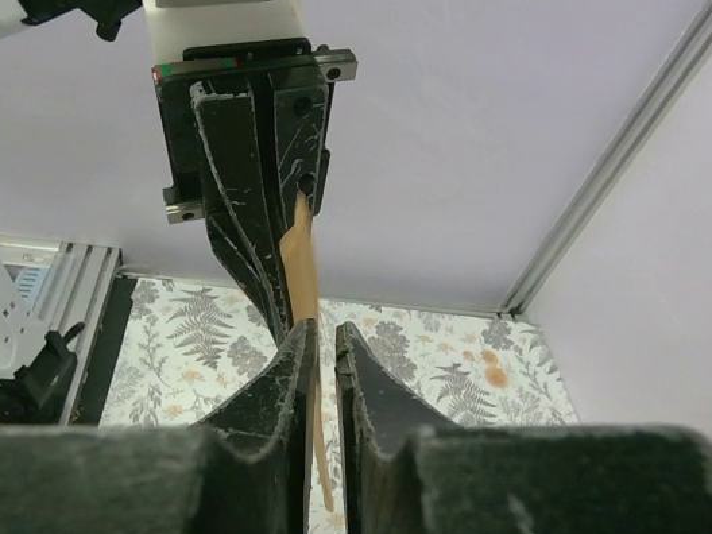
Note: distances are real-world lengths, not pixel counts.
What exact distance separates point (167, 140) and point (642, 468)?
21.4 centimetres

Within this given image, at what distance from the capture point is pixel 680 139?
0.716 meters

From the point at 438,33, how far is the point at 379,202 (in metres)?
0.268

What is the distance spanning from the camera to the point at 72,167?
2.405 feet

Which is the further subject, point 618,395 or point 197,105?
point 618,395

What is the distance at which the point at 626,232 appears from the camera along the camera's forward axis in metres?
0.795

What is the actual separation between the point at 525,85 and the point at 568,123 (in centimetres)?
9.9

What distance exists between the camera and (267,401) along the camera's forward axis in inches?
3.52

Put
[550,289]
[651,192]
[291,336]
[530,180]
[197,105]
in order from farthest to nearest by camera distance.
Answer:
[550,289] → [530,180] → [651,192] → [197,105] → [291,336]

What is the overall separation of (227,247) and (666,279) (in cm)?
66.4

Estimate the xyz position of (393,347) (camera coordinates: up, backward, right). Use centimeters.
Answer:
(-12.9, -85.4, 5.9)

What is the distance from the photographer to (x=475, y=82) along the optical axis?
716 millimetres

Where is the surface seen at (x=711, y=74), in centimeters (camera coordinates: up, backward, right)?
(24.1, -68.0, 44.6)

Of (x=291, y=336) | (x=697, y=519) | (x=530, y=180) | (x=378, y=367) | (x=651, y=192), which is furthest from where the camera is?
(x=530, y=180)

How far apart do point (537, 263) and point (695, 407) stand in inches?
14.22

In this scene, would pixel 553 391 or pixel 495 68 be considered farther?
pixel 553 391

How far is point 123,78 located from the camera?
2.145 ft

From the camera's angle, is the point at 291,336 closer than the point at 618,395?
Yes

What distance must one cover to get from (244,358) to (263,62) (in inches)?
24.30

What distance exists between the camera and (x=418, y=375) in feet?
2.724

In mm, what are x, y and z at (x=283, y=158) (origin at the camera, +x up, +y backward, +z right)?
(43, -211, -29)

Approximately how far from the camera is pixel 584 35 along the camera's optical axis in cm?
68.8

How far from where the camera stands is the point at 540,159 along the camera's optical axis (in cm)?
81.6
